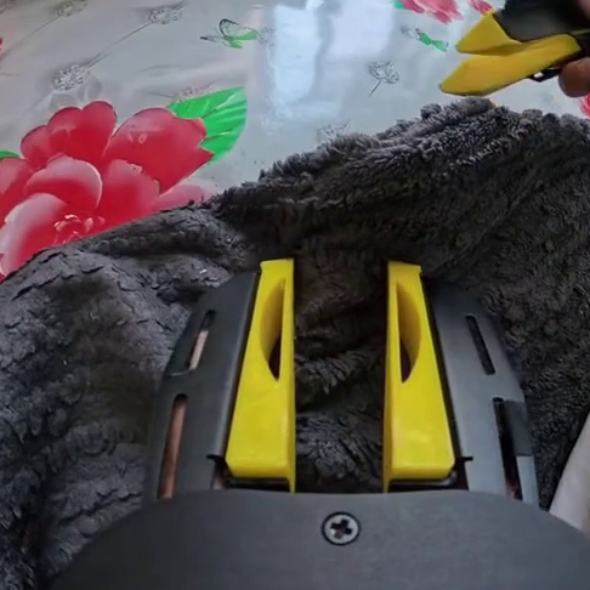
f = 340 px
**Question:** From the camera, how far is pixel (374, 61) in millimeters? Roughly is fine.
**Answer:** 263

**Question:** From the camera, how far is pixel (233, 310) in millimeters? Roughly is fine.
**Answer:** 100

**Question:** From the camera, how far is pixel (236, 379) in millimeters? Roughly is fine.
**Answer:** 82

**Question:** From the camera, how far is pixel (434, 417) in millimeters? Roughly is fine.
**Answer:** 69

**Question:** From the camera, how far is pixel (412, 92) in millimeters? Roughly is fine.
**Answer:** 260

